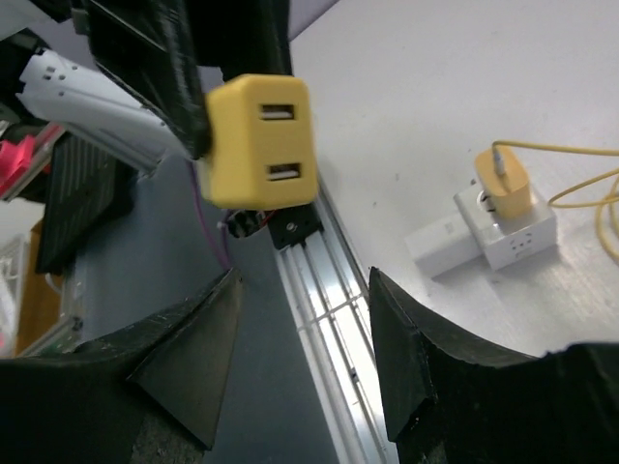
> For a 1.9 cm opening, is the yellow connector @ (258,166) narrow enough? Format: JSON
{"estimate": false}
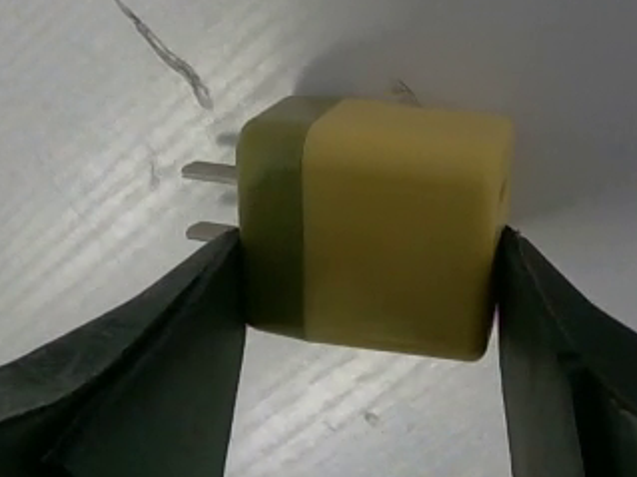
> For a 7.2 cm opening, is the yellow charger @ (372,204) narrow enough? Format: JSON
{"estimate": true}
